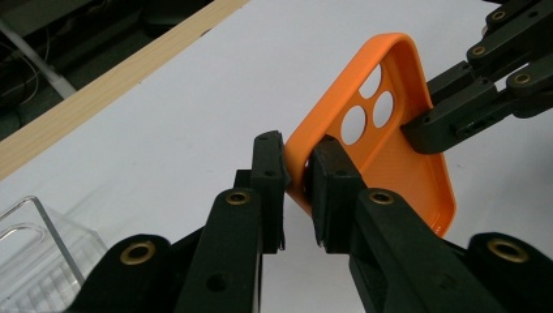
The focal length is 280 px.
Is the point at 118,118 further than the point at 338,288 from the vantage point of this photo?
Yes

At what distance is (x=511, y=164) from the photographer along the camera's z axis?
0.262 meters

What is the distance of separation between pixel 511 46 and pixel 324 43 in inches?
10.93

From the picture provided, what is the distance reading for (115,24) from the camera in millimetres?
1692

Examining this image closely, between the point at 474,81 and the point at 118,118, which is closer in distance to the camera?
the point at 474,81

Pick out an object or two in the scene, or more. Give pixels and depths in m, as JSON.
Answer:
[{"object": "orange phone case", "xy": [391, 150], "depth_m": 0.132}]

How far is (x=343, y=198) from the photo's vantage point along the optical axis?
3.13 inches

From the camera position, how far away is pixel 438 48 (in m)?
0.356

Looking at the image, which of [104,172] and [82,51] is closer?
[104,172]

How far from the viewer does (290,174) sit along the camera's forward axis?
100 millimetres

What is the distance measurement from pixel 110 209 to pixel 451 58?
1.398ft

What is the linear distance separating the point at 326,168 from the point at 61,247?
19.9cm

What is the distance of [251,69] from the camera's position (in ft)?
1.222

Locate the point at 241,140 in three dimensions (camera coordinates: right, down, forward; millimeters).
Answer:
(-36, -18, 312)

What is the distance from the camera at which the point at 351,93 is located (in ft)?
0.328

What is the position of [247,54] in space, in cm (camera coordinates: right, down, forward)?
(-3.9, -14.1, 39.1)

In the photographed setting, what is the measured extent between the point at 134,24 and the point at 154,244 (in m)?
1.970

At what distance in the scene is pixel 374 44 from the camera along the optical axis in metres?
0.099
